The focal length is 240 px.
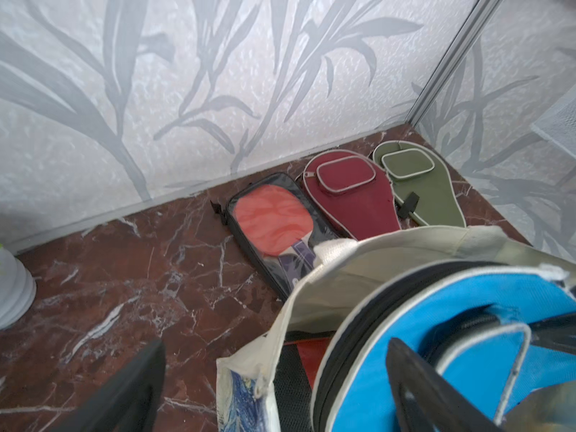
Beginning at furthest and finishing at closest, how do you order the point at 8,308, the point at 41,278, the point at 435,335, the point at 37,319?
the point at 41,278 → the point at 37,319 → the point at 8,308 → the point at 435,335

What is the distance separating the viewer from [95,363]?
351mm

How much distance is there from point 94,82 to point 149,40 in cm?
9.5

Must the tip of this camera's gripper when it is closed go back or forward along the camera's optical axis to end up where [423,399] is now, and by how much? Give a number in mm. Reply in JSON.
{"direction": "back", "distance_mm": 22}

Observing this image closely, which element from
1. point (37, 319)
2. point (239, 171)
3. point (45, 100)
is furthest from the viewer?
point (239, 171)

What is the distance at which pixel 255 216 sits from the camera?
19.52 inches

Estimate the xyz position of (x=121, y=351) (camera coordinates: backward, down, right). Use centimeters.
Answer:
(-36.4, 19.8, -26.0)

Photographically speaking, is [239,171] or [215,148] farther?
[239,171]

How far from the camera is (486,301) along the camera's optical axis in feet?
0.507

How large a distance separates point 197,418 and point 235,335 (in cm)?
11.3

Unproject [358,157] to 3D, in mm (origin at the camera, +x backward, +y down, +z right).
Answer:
(-601, -134, 171)

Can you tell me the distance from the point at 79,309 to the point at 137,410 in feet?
1.415

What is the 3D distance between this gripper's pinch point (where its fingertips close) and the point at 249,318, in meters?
0.353

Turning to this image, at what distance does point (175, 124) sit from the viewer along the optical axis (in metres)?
0.430

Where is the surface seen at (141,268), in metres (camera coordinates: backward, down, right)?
(-0.430, 0.091, -0.270)

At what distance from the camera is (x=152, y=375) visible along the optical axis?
8.4cm

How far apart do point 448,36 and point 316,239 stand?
59.0cm

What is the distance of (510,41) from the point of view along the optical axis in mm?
570

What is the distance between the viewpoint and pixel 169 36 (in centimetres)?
32.7

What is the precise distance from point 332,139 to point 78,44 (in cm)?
56.7

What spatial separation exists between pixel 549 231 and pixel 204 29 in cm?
85.2

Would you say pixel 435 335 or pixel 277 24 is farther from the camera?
pixel 277 24

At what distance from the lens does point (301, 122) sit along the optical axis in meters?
0.594

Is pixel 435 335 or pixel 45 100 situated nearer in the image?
pixel 435 335

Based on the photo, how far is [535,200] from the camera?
2.043ft

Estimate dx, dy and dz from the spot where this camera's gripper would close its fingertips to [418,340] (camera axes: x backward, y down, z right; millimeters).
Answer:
(-50, 18, 81)

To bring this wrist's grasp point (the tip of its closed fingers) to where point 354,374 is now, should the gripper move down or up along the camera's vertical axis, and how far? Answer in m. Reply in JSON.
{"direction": "down", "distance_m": 0.028}
